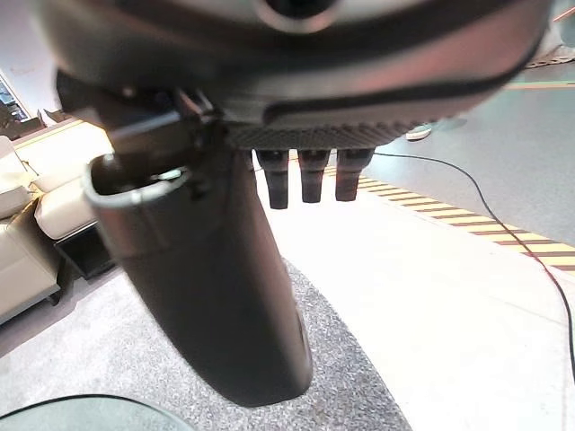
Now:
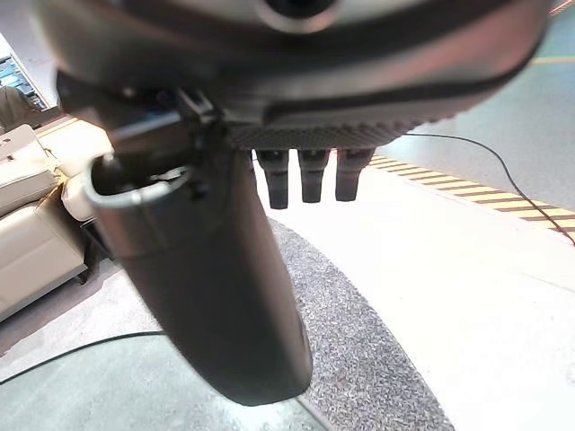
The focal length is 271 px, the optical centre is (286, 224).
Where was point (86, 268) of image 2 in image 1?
[59, 288]
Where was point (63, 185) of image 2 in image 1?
[38, 201]
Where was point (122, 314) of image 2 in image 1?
[94, 339]
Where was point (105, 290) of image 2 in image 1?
[78, 312]
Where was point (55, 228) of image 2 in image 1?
[26, 247]
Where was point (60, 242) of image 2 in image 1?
[31, 262]
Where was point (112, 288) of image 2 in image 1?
[86, 310]
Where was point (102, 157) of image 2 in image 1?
on the gripper
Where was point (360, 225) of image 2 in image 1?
[342, 246]
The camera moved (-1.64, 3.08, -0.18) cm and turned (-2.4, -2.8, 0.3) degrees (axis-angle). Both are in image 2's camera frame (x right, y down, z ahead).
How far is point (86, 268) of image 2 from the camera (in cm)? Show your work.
Match in image 1: (59, 288)
Lens distortion: small
Corrected for the turn = (59, 288) rotated by (2.4, 2.8, -0.3) degrees = (83, 275)
Shift in y = 275 - 268 = 7 px, too small to triangulate
Estimated depth ≈ 120.9 cm
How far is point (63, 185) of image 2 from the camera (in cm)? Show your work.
Match in image 1: (38, 201)
Lens distortion: small
Corrected for the turn = (38, 201) rotated by (2.4, 2.8, -0.3) degrees = (60, 192)
Shift in y = 192 - 185 = 7 px, too small to triangulate
Estimated depth ≈ 133.0 cm
